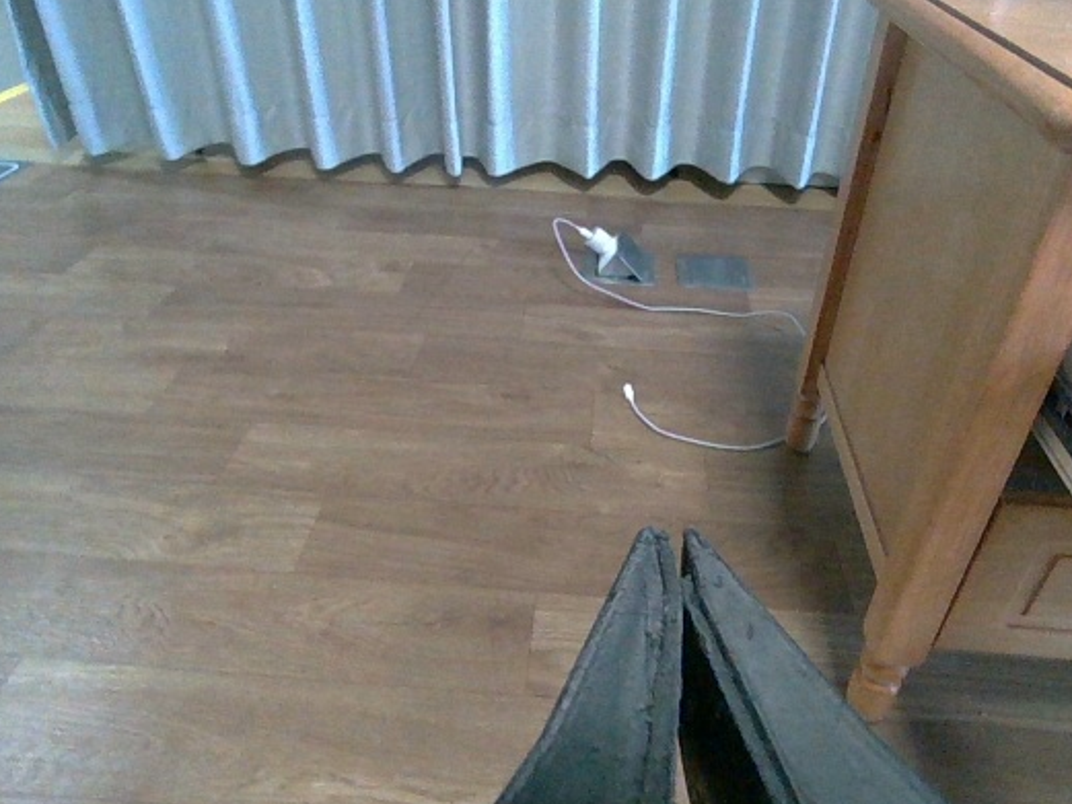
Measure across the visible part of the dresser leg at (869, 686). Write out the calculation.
Physical size ≈ 3.7 cm
Edges: (850, 678), (895, 697)
Apparent size = sqrt((895 - 850)^2 + (697 - 678)^2) = 49 px
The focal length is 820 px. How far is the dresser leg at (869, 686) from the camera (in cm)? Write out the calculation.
Distance = focal length * physical size / apparent size = 820 * 3.7 / 49 = 61.9 cm
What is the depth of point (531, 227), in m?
1.532
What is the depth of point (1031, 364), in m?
0.457
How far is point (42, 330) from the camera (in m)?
1.158
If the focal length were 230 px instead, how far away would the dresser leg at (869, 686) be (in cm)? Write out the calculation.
Distance = focal length * physical size / apparent size = 230 * 3.7 / 49 = 17.4 cm
